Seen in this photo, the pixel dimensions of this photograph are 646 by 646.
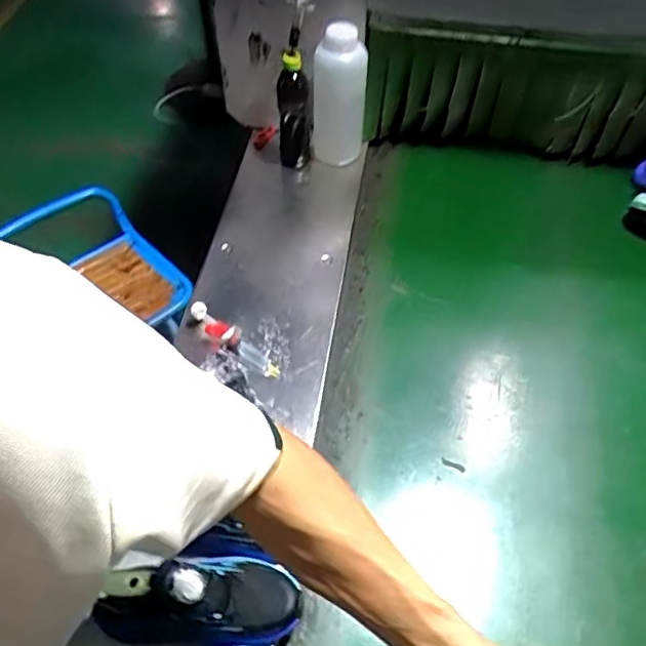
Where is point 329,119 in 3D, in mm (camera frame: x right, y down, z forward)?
(12, -375, 1135)

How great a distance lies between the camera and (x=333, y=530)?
43.0 centimetres

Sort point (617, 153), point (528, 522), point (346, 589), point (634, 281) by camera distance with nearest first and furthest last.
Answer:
point (346, 589), point (528, 522), point (634, 281), point (617, 153)

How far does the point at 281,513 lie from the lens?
0.420 metres

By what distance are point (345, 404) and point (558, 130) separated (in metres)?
0.625

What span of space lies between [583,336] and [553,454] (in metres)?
0.219

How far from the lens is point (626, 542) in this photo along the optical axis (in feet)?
2.633

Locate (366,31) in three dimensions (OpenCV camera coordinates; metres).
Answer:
(0.079, -0.530, 1.118)

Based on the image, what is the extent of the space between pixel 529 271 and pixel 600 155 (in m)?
0.279

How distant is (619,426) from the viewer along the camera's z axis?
0.896 meters

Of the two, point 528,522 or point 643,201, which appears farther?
point 643,201

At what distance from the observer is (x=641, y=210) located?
1.057 m

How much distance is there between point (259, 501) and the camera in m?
0.421

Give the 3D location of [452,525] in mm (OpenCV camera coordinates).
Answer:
(171, 267, 812)

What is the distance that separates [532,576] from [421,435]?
227 mm

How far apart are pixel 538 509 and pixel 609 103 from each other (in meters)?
0.642

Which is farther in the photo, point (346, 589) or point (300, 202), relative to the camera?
point (300, 202)

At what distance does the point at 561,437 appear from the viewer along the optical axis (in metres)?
0.890

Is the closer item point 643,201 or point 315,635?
point 315,635

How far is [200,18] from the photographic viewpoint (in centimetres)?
241.3

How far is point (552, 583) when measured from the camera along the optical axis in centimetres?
78.0

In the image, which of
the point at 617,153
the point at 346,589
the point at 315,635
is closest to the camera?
the point at 346,589

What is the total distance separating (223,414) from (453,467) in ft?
1.837
